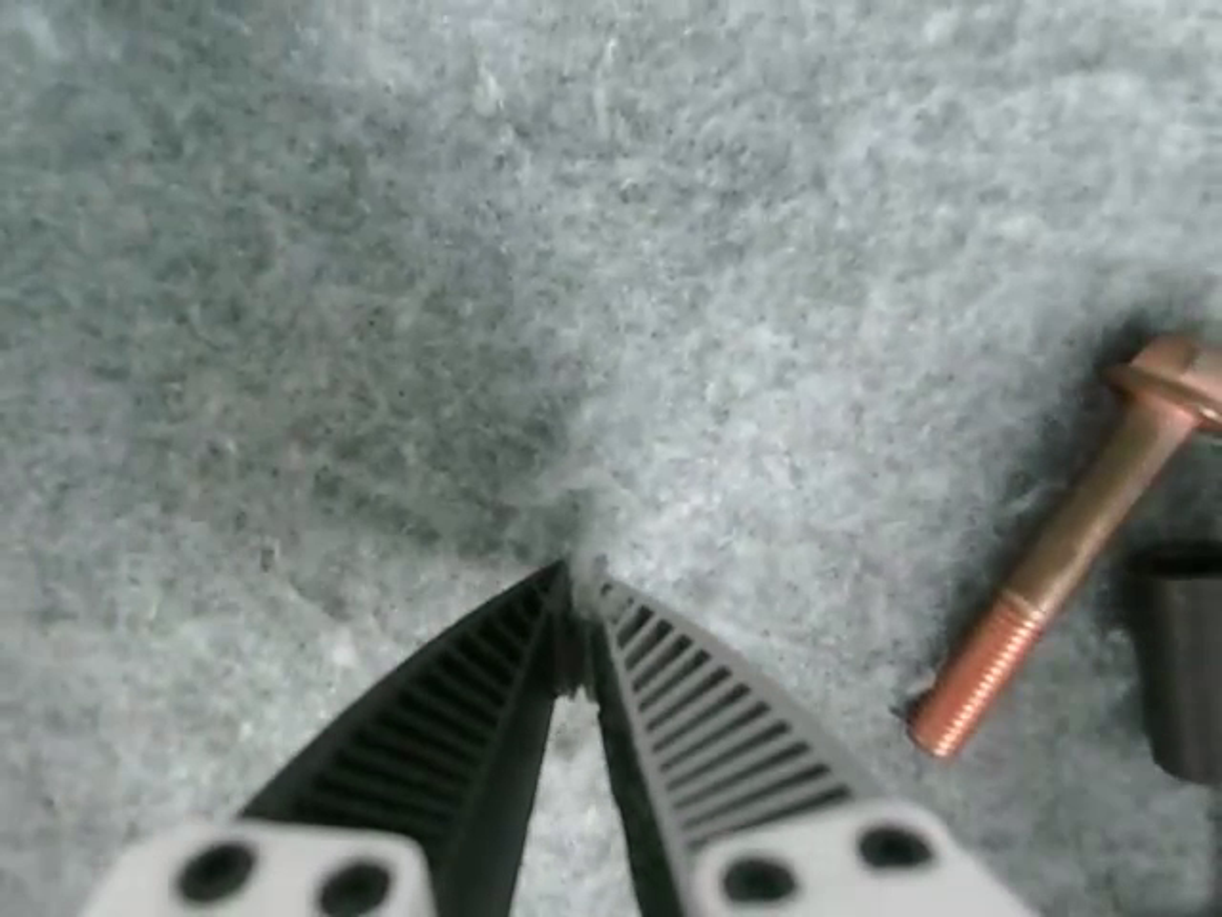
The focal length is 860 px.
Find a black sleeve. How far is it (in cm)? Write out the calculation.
Location: (1188, 660)
Edges: (1176, 545), (1176, 774)
Size in pixels = 774 − 545 = 229 px
Physical size ≈ 3.6 cm
Distance from the camera = focal length × physical size / size in pixels = 860 × 3.6 / 229 = 13.5 cm
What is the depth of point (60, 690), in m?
0.143
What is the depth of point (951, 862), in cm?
7.2
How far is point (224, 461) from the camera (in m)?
0.138
